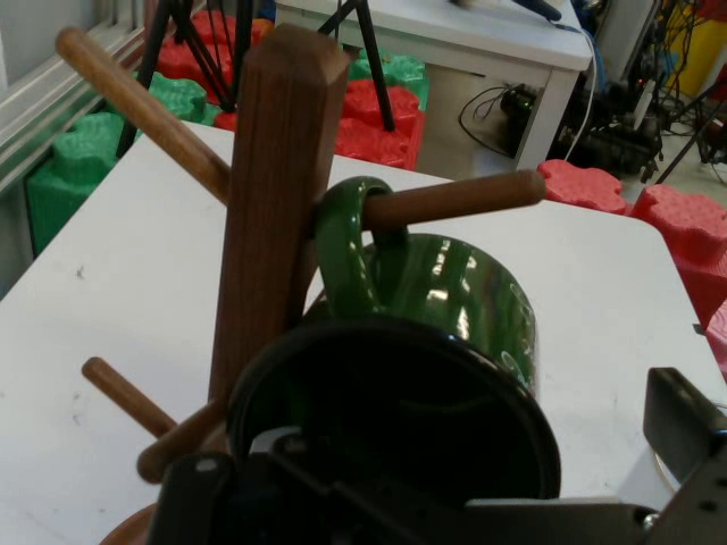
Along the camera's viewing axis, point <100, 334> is 0.53 m out.
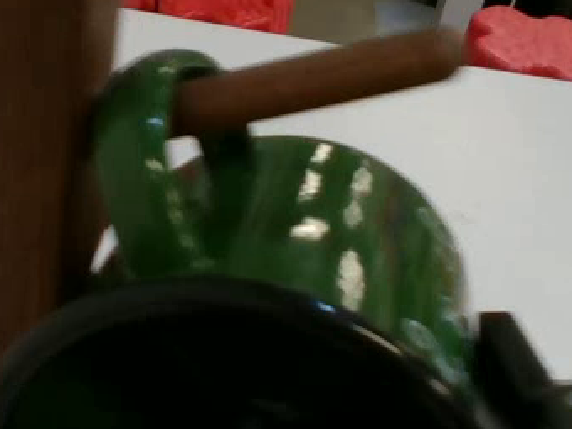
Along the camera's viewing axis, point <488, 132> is 0.73 m out.
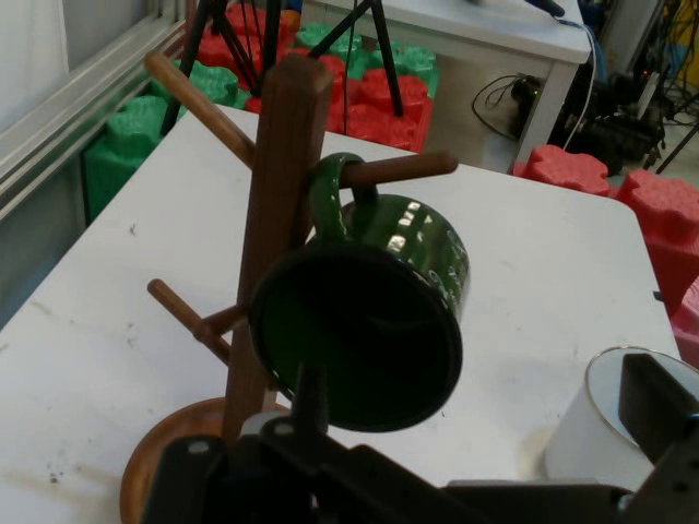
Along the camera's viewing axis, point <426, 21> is 1.32 m out.
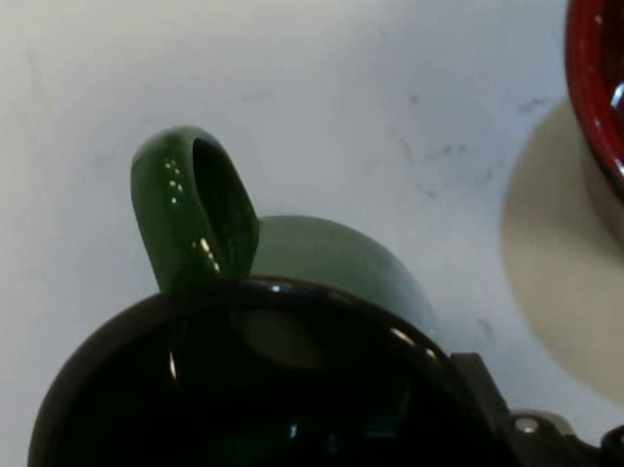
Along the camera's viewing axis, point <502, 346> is 0.24 m out.
